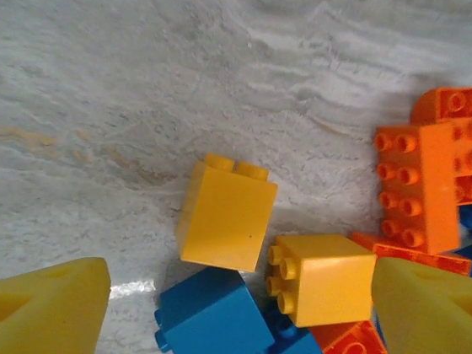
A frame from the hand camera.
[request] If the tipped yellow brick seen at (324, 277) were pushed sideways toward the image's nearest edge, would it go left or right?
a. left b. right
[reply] b. right
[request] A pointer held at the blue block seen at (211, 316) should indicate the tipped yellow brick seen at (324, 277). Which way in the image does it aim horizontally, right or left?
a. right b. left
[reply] a. right
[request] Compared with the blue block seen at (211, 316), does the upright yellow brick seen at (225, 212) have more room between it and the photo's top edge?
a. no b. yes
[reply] a. no
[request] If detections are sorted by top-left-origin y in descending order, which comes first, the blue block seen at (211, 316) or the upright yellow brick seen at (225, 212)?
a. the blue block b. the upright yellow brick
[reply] a. the blue block
